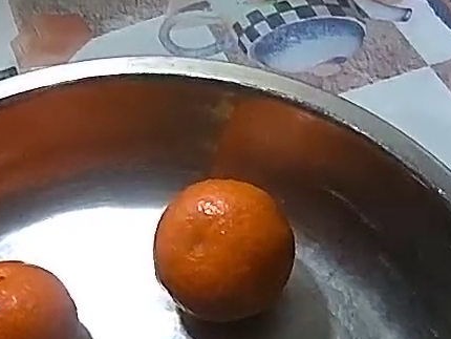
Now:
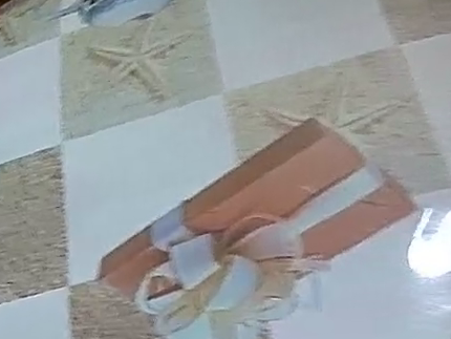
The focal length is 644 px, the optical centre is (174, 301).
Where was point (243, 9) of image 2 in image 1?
out of view
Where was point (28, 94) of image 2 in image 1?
out of view
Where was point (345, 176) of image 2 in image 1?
out of view
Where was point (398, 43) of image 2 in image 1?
out of view
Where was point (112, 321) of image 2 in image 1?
out of view
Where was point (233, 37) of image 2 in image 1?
out of view
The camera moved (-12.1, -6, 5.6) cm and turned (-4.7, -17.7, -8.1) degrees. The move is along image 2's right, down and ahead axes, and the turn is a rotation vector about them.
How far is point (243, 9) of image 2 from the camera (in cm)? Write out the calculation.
In image 1: out of view, so can't triangulate
Depth ≈ 24.1 cm
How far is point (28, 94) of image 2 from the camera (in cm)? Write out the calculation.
In image 1: out of view, so can't triangulate
Depth ≈ 26.4 cm
